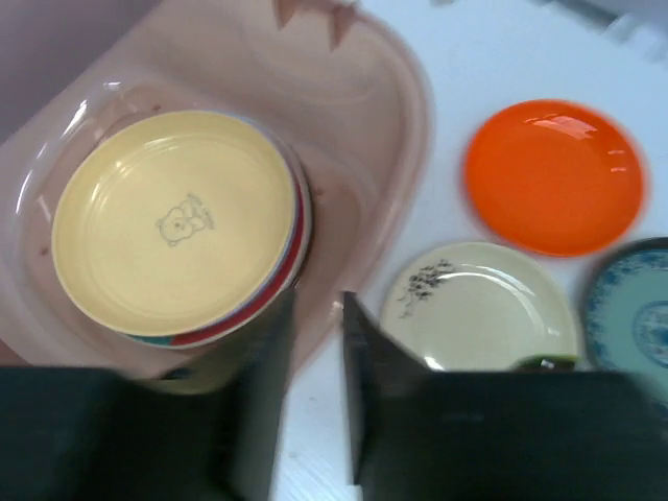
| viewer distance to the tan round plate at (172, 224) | 34 cm |
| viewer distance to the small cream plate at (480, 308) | 34 cm |
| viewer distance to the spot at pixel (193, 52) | 38 cm |
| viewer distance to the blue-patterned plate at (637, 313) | 33 cm |
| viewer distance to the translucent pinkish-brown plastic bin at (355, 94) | 29 cm |
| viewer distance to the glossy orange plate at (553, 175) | 37 cm |
